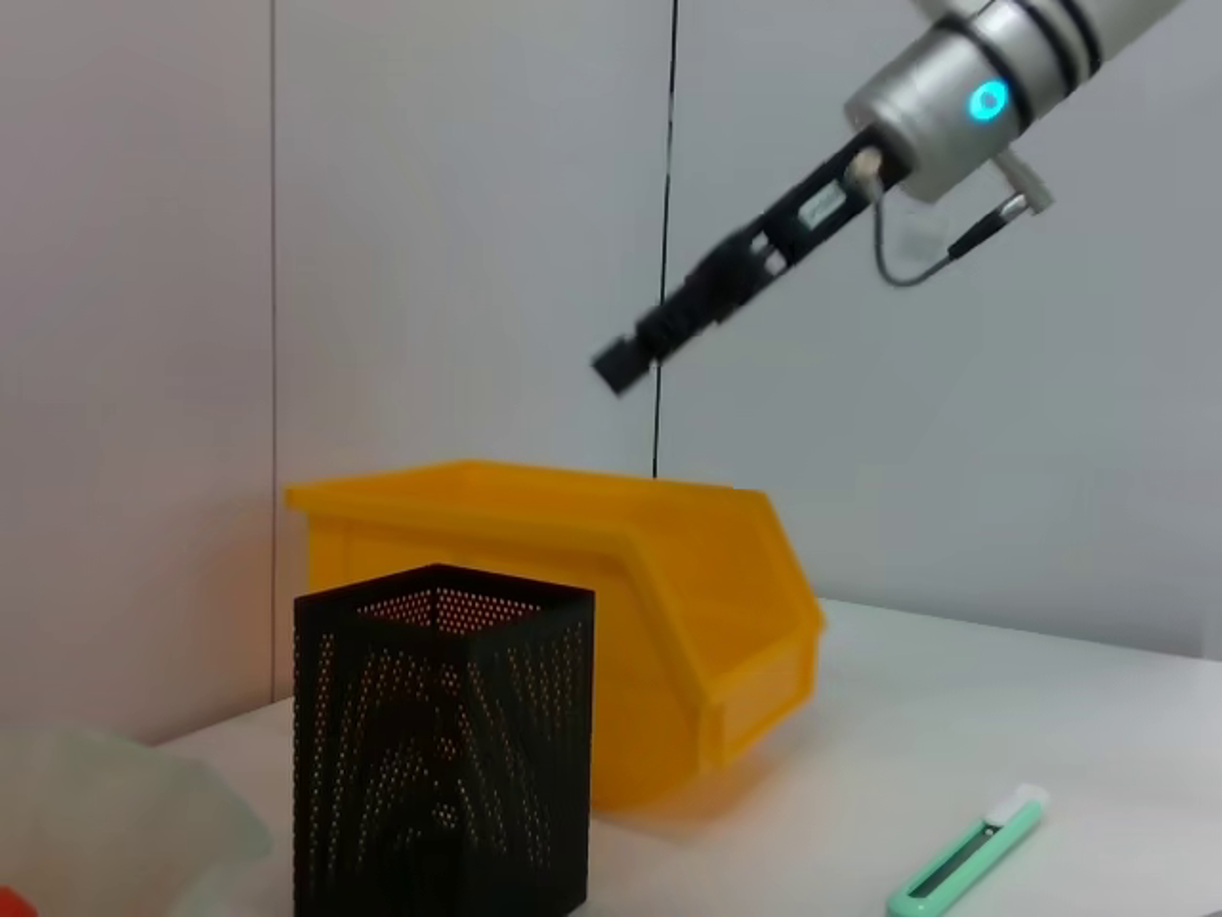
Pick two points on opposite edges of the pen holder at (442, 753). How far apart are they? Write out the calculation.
True size ≈ 9.6 cm
Opposite edges: (294, 741), (590, 741)
Size in pixels = 590 − 294 = 296 px
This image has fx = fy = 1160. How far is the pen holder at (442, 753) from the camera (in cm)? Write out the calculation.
Distance from the camera = focal length × true size / size in pixels = 1160 × 9.6 / 296 = 37.6 cm
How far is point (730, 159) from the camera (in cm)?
88.1
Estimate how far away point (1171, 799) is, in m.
0.52
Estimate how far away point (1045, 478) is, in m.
0.80
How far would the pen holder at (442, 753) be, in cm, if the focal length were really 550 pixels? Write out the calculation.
Distance from the camera = focal length × true size / size in pixels = 550 × 9.6 / 296 = 17.8 cm
